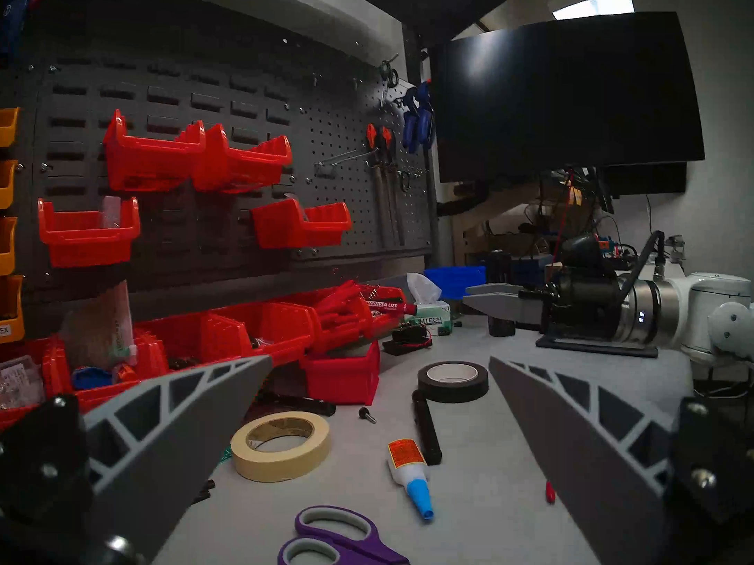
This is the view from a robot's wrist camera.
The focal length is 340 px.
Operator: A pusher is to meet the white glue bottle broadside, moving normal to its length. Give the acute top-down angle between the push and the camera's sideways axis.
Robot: 10°.
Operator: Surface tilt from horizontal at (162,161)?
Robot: 36°.
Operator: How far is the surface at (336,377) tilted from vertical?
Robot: 8°.
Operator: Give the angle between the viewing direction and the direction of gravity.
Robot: 84°.
